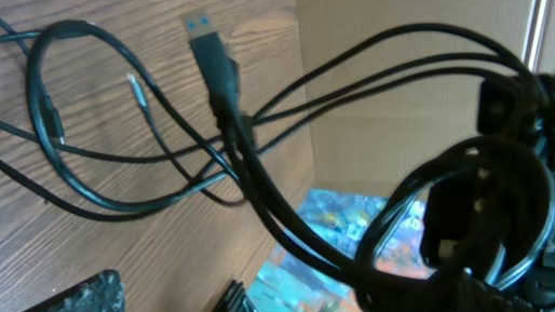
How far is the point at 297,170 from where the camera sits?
80.0 centimetres

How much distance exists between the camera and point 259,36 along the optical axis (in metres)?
0.60

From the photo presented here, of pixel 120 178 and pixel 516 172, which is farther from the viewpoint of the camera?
pixel 120 178

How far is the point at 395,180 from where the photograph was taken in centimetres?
82.1

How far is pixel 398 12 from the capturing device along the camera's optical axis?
653mm

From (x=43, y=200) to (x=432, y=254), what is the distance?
0.30 meters

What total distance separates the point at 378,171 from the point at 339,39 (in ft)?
1.04

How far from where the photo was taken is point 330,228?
102.2 centimetres

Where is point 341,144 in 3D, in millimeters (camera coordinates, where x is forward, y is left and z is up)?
(834, -154, 28)

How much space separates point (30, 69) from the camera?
0.28 m

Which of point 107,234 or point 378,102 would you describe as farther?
point 378,102

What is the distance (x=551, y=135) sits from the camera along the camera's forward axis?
0.12m

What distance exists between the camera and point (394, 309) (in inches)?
4.51

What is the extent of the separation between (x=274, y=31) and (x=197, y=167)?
1.018 feet

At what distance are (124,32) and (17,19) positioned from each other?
0.10 metres

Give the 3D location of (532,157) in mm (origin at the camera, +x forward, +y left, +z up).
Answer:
(114, -87, 0)

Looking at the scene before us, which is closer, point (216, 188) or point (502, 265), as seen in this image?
point (502, 265)
